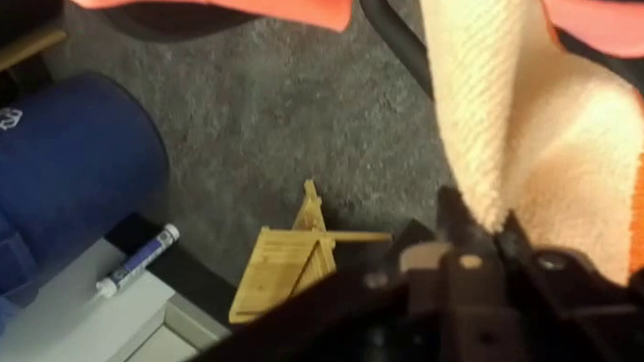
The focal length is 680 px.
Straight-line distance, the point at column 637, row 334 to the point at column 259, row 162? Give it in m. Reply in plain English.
Straight line: 1.9 metres.
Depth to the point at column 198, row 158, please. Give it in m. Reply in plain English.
That's 2.1 metres.
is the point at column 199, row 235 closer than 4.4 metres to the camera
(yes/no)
Yes.
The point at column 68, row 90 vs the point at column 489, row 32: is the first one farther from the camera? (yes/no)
Yes.
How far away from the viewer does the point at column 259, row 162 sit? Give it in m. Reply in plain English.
About 1.9 metres.
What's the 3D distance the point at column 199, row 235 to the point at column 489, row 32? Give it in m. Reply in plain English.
That's roughly 2.3 metres.
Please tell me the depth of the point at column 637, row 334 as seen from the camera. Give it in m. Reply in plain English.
I'd estimate 0.1 metres.
